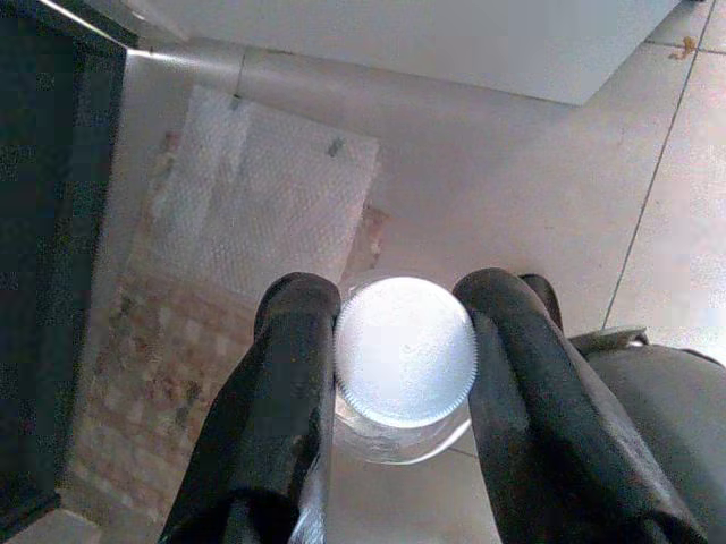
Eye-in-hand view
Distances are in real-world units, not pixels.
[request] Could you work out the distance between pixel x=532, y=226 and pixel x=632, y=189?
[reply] I get 133 millimeters.
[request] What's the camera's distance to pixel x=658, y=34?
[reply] It's about 578 millimeters away.
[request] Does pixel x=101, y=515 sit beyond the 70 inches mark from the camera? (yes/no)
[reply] No
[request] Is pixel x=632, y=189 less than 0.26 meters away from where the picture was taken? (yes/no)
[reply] No
